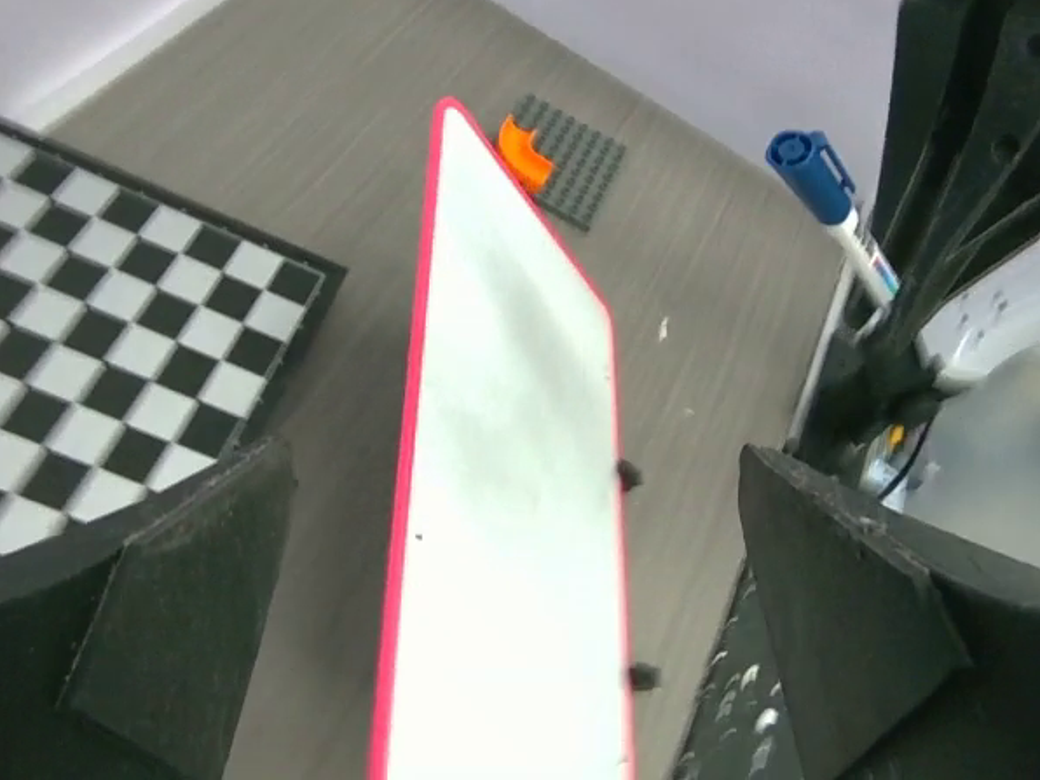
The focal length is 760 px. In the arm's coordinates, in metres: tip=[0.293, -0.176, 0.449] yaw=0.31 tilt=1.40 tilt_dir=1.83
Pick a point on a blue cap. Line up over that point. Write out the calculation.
Blue cap: at (807, 164)
Where the gripper would land: (385, 634)
Offset right in the image ≈ 0.073 m
Offset up in the image ≈ 0.084 m
Image right, in the arm's axes = (cos(yaw), sin(yaw)) = (cos(0.31), sin(0.31)) = (0.952, 0.305)
Image up, in the arm's axes = (-sin(yaw), cos(yaw)) = (-0.305, 0.952)
Move = offset right × image right + offset up × image up = 0.073 × (0.952, 0.305) + 0.084 × (-0.305, 0.952) = (0.044, 0.102) m
New position = tip + move = (0.293, -0.176) + (0.044, 0.102) = (0.337, -0.074) m
Length of the move = √(0.044² + 0.102²) = 0.111 m
Lined up to begin with (within 0.02 m)? 0.111 ≥ 0.02, so no
